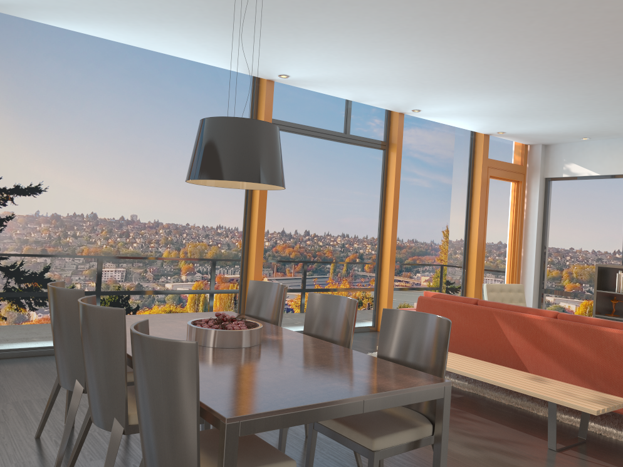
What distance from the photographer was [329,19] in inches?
181

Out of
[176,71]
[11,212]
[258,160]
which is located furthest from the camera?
[176,71]

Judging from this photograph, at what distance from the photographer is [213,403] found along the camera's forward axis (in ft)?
6.70

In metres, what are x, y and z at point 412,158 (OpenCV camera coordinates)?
(1.52, -1.14, 8.37)

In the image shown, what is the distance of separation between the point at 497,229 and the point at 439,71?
175 inches

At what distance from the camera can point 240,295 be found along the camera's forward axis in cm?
670

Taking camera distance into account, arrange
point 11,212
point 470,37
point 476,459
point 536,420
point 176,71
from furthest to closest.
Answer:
1. point 176,71
2. point 11,212
3. point 470,37
4. point 536,420
5. point 476,459

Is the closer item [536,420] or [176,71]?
[536,420]

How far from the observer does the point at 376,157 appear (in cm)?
795

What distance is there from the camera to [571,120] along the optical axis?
7.73m

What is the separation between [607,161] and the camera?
887 cm

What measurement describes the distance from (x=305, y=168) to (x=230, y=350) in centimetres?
454

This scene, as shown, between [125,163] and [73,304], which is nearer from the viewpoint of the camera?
[73,304]

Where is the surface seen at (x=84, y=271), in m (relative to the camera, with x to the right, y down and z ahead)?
(-2.30, 0.39, 5.63)

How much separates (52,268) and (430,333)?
4.05 meters

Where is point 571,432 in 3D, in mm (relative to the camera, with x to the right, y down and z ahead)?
(1928, 1476, 4147)

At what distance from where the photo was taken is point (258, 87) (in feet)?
22.0

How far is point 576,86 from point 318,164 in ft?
10.3

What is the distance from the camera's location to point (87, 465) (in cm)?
307

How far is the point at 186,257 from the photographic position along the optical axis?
20.6ft

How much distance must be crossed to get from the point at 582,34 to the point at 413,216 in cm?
415

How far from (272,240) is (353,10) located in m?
3.26

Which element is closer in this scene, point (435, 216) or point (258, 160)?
point (258, 160)
